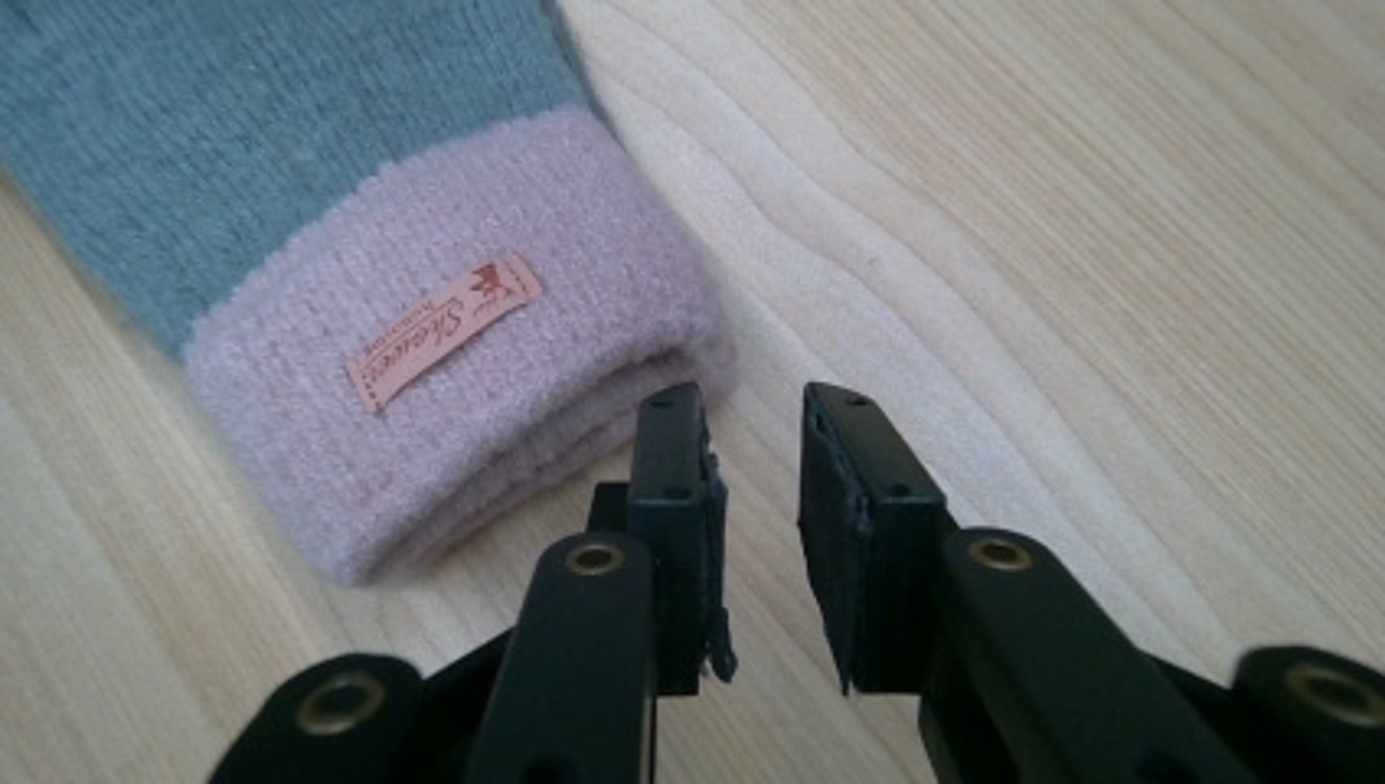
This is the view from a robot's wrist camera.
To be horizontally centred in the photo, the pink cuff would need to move right.
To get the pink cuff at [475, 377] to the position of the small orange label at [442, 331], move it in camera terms 0.6 centimeters to the left, 0.8 centimeters up and 0.1 centimeters forward.
